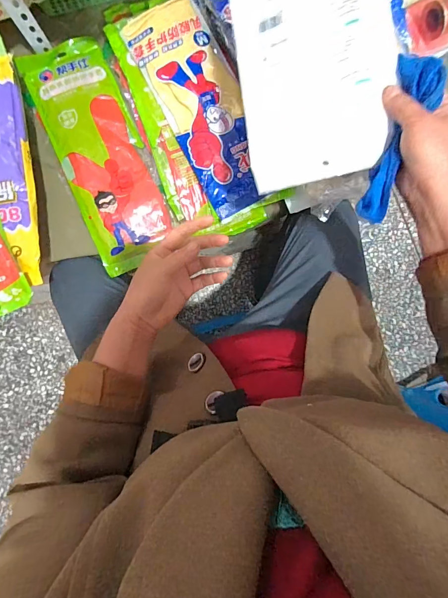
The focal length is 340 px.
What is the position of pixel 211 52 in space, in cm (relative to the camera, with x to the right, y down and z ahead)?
(-2.3, -43.7, 55.7)

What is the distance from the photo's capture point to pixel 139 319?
0.388 metres

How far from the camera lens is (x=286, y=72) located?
0.387 metres

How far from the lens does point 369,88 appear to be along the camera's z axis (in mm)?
352

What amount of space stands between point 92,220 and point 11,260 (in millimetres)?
161

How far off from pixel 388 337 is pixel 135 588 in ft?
3.612

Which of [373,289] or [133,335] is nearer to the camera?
[133,335]

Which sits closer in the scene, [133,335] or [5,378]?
[133,335]

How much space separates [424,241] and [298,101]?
0.692 feet

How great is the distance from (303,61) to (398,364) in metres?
0.997

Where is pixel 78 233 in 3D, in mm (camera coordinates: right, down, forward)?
(-269, -124, 600)

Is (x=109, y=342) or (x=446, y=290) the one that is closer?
(x=446, y=290)

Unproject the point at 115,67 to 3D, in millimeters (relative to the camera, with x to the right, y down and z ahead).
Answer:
(-204, -435, 584)

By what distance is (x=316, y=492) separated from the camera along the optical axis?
201 mm

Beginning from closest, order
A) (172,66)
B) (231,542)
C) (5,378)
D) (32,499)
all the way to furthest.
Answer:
1. (231,542)
2. (32,499)
3. (172,66)
4. (5,378)

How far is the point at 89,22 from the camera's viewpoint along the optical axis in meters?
0.625

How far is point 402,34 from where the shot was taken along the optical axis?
50.0 cm

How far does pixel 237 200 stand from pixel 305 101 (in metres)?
0.232

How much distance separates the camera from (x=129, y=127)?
0.599m

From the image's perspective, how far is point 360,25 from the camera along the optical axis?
34.6cm

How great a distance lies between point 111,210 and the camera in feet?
1.939

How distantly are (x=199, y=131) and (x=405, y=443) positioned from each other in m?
0.525

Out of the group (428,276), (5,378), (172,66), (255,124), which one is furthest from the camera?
(5,378)
